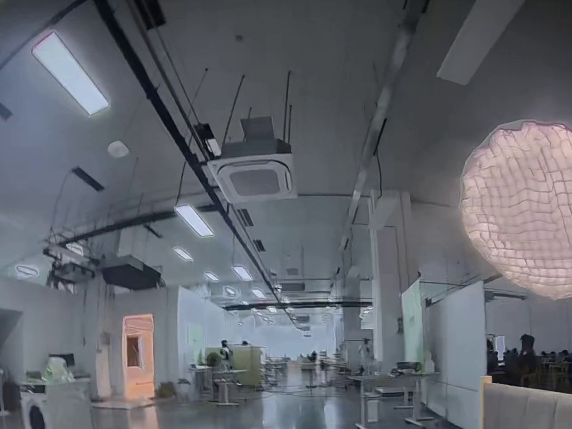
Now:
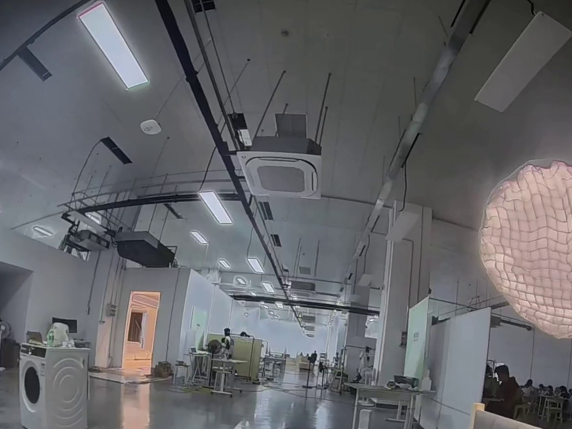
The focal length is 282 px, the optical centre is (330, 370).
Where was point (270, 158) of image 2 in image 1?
[241, 163]
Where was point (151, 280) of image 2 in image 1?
[142, 303]
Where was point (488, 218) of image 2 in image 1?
[467, 189]
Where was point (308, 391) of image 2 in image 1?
[313, 391]
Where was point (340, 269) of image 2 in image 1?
[327, 265]
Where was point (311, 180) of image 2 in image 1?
[285, 180]
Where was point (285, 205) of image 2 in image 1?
[263, 209]
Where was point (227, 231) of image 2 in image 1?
[209, 243]
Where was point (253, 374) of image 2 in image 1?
[256, 381]
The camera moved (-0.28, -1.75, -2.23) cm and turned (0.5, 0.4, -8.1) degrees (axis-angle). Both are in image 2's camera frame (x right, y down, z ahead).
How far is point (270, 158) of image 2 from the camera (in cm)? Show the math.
Same point in image 1: (241, 163)
Lens distortion: too large to triangulate
Depth by eye ≈ 261.9 cm
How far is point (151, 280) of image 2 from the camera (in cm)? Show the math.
Same point in image 1: (142, 303)
Lens distortion: too large to triangulate
Depth by eye ≈ 628.9 cm
